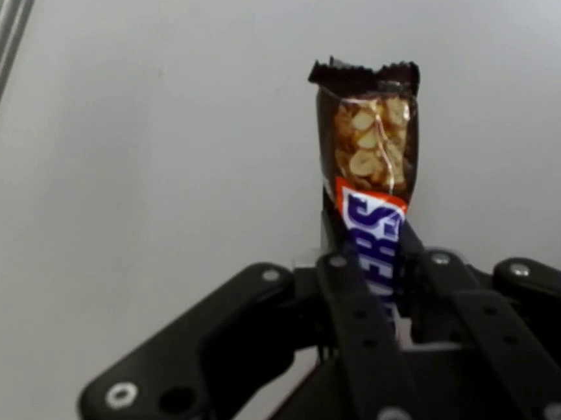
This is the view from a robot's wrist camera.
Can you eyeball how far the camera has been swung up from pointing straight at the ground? roughly 24 degrees
